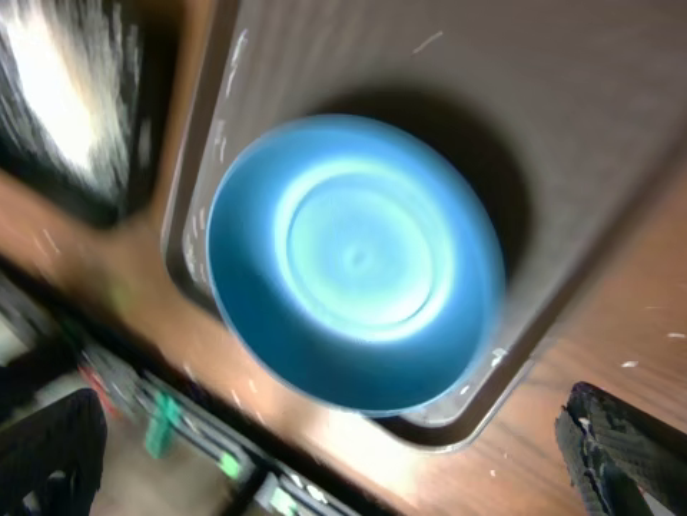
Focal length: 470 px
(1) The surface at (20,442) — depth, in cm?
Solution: Close to 6.9 centimeters.
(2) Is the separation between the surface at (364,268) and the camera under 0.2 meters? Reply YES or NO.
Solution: NO.
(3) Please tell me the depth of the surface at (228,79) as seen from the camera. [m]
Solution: Maybe 0.334 meters.
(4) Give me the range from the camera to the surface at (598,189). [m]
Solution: About 0.271 meters.
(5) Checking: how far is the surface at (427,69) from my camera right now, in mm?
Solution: Its depth is about 283 millimeters.
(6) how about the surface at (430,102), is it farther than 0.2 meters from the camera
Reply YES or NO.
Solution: YES.
